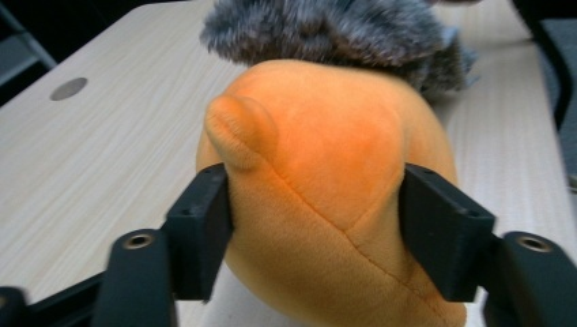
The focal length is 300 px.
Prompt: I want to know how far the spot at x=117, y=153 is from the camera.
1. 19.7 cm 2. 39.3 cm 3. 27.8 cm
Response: 3

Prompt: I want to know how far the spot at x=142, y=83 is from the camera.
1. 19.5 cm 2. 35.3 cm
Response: 2

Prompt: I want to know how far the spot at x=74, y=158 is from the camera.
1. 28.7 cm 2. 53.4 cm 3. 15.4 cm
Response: 1

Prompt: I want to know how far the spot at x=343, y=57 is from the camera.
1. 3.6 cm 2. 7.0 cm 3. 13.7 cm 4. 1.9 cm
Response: 3

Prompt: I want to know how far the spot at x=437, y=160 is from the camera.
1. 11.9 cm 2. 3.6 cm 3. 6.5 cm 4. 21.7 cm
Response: 1

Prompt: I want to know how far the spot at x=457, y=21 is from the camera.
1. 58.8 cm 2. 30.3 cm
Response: 2

